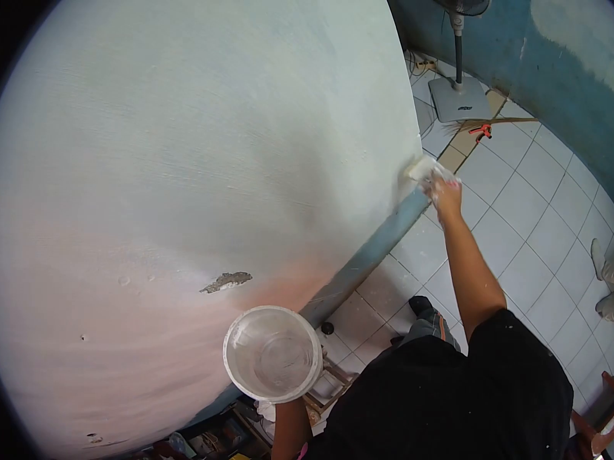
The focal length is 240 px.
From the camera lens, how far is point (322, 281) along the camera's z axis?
76.4 cm

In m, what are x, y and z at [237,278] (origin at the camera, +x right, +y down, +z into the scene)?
(-0.129, 0.087, 0.418)

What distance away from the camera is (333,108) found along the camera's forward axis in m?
0.282

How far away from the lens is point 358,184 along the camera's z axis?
47.7 cm

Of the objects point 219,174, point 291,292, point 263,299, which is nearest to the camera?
point 219,174

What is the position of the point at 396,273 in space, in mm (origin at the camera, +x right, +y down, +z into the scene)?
(483, 237, 1211)

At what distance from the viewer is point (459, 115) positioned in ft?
3.518

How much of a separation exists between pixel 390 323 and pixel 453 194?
1023 mm

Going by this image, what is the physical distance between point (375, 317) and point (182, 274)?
116.5 centimetres

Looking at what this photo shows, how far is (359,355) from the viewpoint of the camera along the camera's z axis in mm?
1240

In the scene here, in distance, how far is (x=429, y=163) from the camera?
1.501 ft

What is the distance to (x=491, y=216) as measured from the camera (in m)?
0.959

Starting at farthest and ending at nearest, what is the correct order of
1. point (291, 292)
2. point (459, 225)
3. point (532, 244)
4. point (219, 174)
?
1. point (532, 244)
2. point (291, 292)
3. point (459, 225)
4. point (219, 174)

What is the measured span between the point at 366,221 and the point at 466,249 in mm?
336

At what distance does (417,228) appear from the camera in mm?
1190

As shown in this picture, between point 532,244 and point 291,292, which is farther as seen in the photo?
point 532,244

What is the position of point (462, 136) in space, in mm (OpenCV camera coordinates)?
(891, -565, 1084)

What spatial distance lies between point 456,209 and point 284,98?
335mm

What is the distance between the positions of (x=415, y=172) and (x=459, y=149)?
947mm

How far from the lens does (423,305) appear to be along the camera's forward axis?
1098mm

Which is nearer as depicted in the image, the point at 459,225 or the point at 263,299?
the point at 459,225

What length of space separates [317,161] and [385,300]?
1.102 meters
